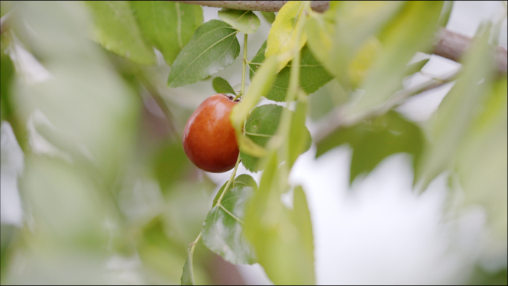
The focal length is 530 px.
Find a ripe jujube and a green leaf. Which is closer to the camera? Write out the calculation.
Ripe jujube: at (212, 135), depth ≈ 19.9 cm
Green leaf: at (456, 112), depth ≈ 13.9 cm
Depths: 13.9 < 19.9
Closer to the camera: green leaf
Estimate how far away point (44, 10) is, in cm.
19.6
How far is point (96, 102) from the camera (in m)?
0.159
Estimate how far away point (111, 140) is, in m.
0.156
